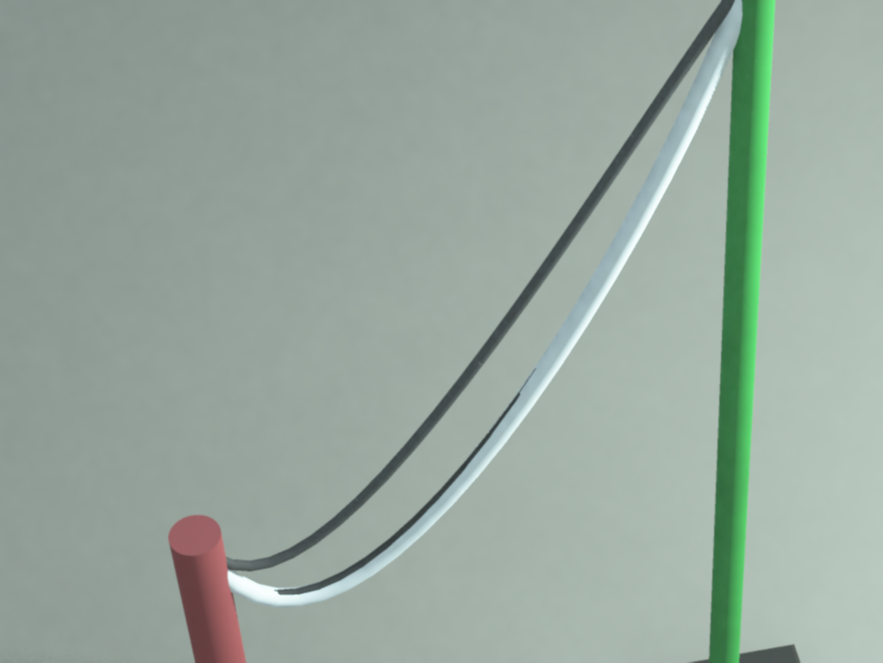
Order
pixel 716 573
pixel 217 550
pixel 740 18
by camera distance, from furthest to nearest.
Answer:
pixel 716 573, pixel 217 550, pixel 740 18

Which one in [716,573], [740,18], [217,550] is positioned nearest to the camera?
[740,18]

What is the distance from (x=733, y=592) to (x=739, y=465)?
79 millimetres

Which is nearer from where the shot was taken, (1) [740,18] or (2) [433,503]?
(1) [740,18]

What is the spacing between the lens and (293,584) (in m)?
1.117

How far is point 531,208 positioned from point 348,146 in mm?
118

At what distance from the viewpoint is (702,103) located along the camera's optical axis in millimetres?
783

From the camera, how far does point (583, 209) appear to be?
812 mm

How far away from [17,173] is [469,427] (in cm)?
32.9

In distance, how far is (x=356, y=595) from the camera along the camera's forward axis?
43.73 inches

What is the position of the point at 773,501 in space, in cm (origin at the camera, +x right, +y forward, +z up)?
(16.0, 113.6, -8.2)

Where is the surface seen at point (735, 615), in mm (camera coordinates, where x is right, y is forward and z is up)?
(123, 981, -118)

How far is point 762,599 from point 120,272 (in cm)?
40.2

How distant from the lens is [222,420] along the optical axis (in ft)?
3.919

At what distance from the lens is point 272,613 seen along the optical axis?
1.106m

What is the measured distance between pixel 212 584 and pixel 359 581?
0.060 metres

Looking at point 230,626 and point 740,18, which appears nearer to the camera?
point 740,18

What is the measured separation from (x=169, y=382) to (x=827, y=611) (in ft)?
1.175

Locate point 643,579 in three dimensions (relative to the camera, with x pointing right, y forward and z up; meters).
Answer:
(0.095, 1.108, -0.116)

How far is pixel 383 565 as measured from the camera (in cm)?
92.3

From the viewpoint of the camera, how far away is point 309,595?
0.930 metres

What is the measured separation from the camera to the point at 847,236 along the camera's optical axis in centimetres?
126.3
